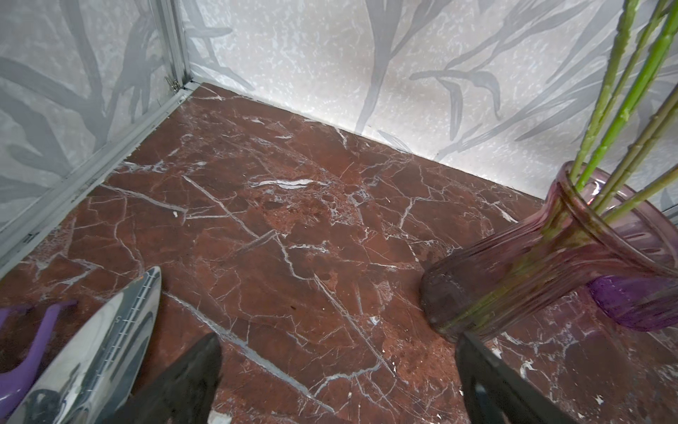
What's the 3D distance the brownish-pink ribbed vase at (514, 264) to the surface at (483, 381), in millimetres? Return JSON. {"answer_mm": 188}
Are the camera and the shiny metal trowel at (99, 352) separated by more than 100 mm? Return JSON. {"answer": true}
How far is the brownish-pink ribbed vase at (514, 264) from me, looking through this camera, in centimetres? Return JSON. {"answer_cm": 22.2}
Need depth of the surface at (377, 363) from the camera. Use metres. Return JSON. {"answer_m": 0.270}
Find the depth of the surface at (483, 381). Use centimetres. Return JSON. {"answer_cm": 7.6}
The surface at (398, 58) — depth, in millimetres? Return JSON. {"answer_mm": 445}
